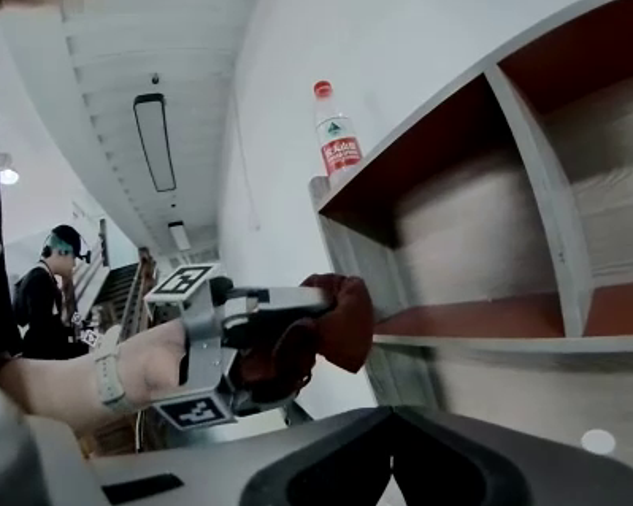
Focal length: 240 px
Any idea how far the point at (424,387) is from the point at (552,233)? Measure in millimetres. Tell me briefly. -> About 406 mm.
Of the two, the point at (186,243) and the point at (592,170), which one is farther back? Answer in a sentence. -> The farther one is the point at (186,243).
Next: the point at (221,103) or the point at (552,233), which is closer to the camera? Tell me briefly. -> The point at (552,233).
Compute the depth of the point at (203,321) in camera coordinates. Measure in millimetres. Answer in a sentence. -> I'd estimate 202 mm.
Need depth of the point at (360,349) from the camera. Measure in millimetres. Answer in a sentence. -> Its depth is about 231 mm.
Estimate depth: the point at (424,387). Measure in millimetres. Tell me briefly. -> 389 mm, roughly.
